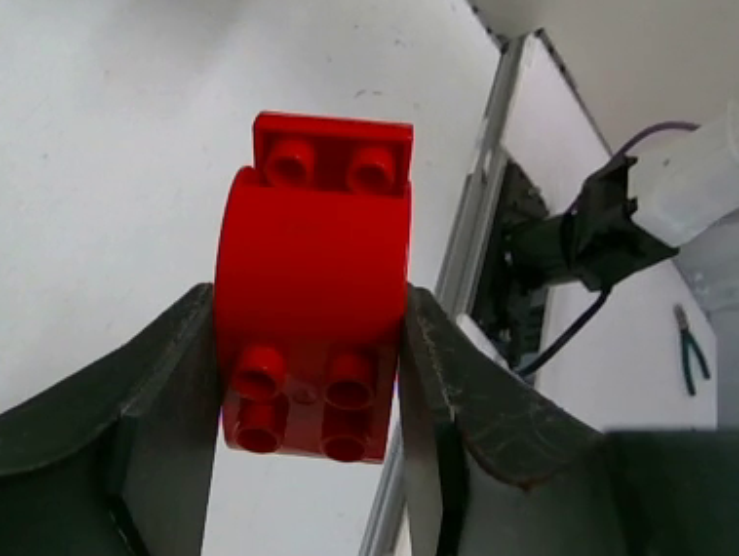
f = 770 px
Query: If I'm looking through this camera, how far away is the spot at pixel 492,6, in centimeters? Leave out the unit.
Result: 85.9
Query: depth of the spot at pixel 234,250
(in centimeters) Leave out the unit.
Result: 12.9
Query: How far is the spot at pixel 55,162 from where the picture was taken, in centimeters? Leave out the unit.
Result: 36.9
Query: Please report the distance between the lens and the spot at pixel 201,297. (in centimeters) Leave out the unit.
Result: 13.6
